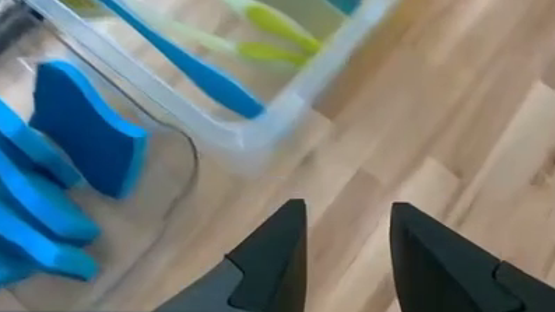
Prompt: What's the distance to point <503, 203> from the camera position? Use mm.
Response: The camera is separated from point <503, 203> by 391 mm.

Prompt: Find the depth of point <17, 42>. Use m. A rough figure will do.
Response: The distance from the camera to point <17, 42> is 0.43 m.

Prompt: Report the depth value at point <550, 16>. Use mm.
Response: From the lens, point <550, 16> is about 465 mm away.

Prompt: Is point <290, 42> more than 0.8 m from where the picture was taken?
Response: No

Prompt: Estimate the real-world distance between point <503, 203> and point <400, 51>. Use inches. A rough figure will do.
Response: Taking depth into account, point <503, 203> and point <400, 51> are 7 in apart.

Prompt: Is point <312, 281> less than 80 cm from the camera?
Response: Yes

